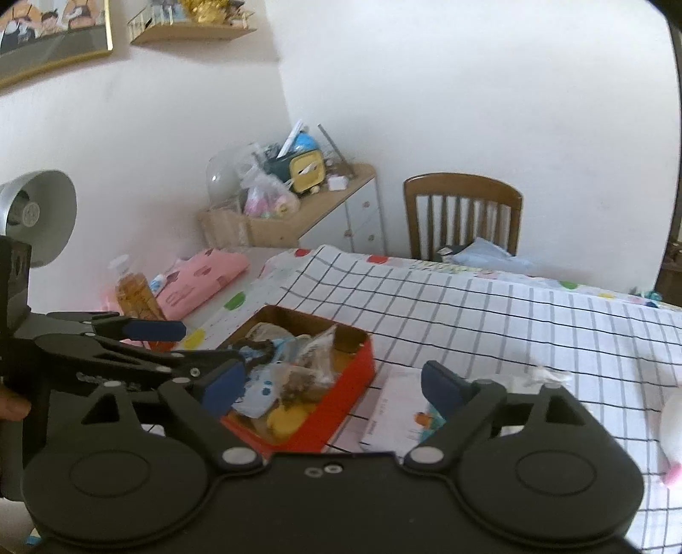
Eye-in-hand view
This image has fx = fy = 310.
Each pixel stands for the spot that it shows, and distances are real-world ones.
**What's the straight distance from the spot at [396, 348] over to the spot at [420, 366]? Answer in a sentence.**
That's roughly 4.9 cm.

**Report the depth value at the spot at [135, 444]. Tell me briefly.**
Looks like 5.2 cm.

**How far away does the spot at [365, 123] sit from the point where this was shot? Answer in a sentence.**
The camera is 111.4 cm from the spot at [365, 123].

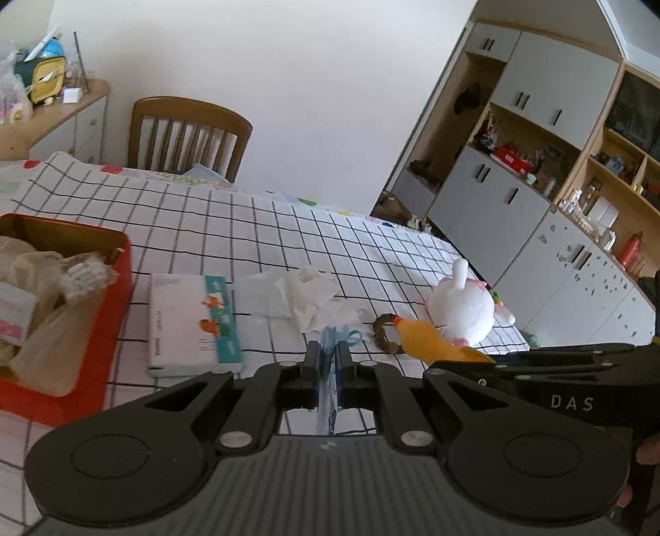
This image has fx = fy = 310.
**What's the straight distance from the spot at [521, 110] over to the spot at [307, 41]? Answer in a sentence.**
That's roughly 188.6 cm.

**Report the depth value at the spot at [307, 41]. Tell me briefly.**
Looks like 89.6 cm.

**How far away does the spot at [521, 110] sit from the point where this was shot? Answer in a sentence.**
The camera is 180.8 cm from the spot at [521, 110].

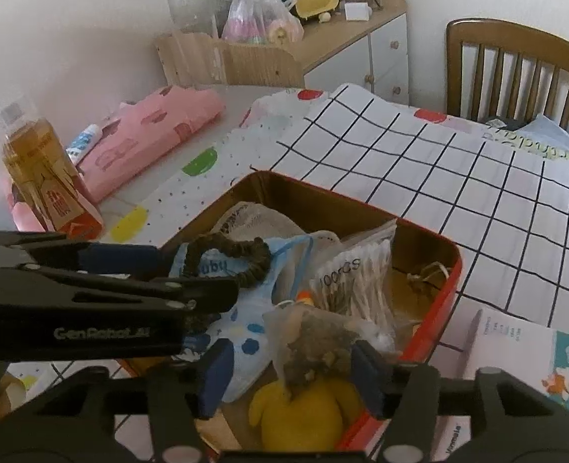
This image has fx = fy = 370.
**What's the straight distance from the spot at [146, 304] over to the spot at [279, 39]? Answer in a sentence.**
That's roughly 67.1 cm.

**Report the depth value at the spot at [300, 37]. Tell me briefly.**
Looks like 70.7 cm.

**How far away does the spot at [279, 39] sit from the point where this was shot? Answer in a sentence.**
The camera is 66.2 cm from the spot at [279, 39].

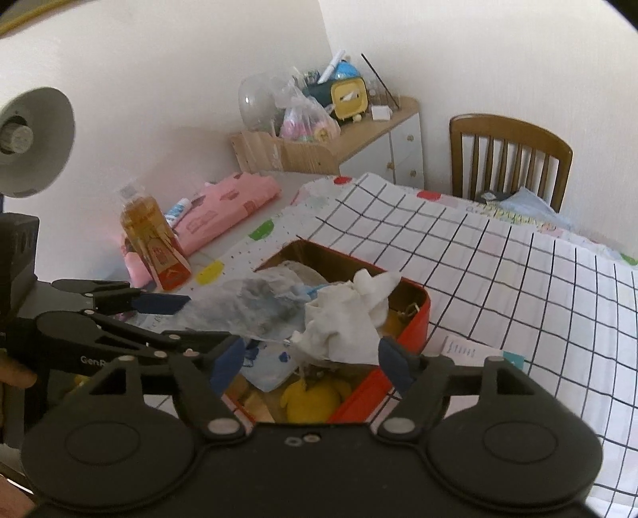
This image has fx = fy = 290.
**What's the straight distance from the spot at [562, 207] over to the spot at [451, 217]? Answer in a sentence.**
That's roughly 80.9 cm.

**Report the depth value at the spot at [150, 115]. Tell me briefly.**
Looks like 58.4 cm.

**How far away does the spot at [403, 342] sit from the point where this was shot? Answer in a sentence.**
The camera is 23.0 cm from the spot at [403, 342].

